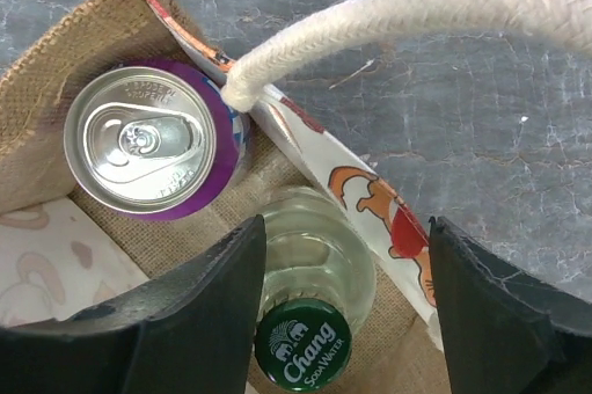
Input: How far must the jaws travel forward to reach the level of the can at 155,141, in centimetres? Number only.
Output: 3.4
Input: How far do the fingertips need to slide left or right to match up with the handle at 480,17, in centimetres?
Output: right by 2.1
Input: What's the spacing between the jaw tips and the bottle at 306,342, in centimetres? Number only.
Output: 4.0
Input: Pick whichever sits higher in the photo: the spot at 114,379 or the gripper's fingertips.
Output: the gripper's fingertips
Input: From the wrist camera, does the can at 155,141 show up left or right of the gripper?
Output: left
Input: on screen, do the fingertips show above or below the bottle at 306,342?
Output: above
